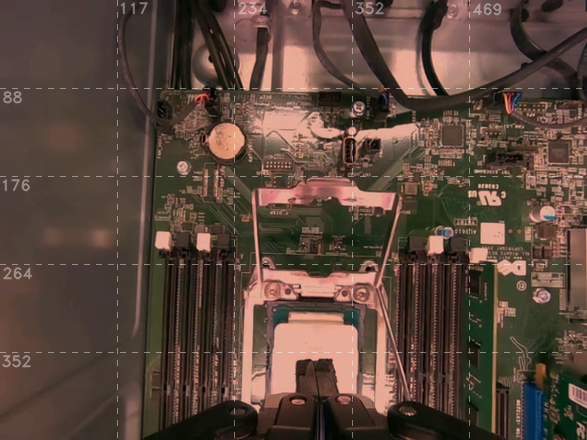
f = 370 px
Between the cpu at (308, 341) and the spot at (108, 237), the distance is 10.7 centimetres.
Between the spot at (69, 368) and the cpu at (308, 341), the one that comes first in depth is the spot at (69, 368).
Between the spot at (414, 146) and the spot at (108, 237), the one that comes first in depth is the spot at (108, 237).
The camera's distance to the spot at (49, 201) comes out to 11.8 centimetres.
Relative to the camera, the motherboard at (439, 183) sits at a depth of 19.6 centimetres.
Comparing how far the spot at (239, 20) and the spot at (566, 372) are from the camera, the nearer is the spot at (566, 372).
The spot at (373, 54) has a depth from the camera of 14.9 centimetres.
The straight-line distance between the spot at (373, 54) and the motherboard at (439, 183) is 8.2 centimetres.
